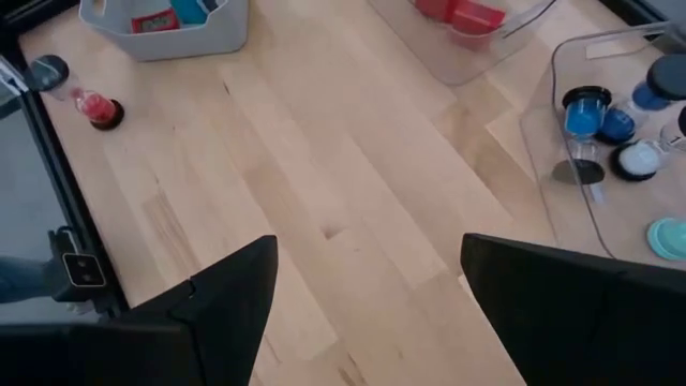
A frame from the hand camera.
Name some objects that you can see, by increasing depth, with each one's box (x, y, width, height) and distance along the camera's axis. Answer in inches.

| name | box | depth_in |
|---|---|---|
| blue sand timer | [596, 55, 90, 90] | 12.2 |
| blue plastic object | [647, 218, 39, 43] | 13.9 |
| red sand timer | [25, 55, 99, 76] | 14.9 |
| clear plastic bin | [521, 23, 165, 246] | 15.0 |
| blue plastic object | [563, 86, 49, 53] | 15.1 |
| red plastic object | [451, 0, 55, 50] | 16.5 |
| gray plastic bin | [79, 0, 170, 61] | 17.9 |
| clear plastic bin | [369, 0, 191, 86] | 18.1 |
| red plastic object | [132, 8, 48, 25] | 19.9 |

